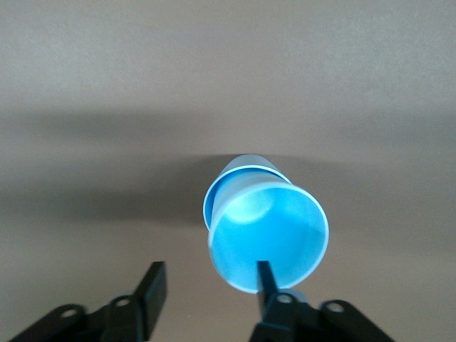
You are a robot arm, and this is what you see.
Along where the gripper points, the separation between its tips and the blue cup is 11.2 centimetres.
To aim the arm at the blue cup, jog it 4.2 centimetres right and 0.1 centimetres up.
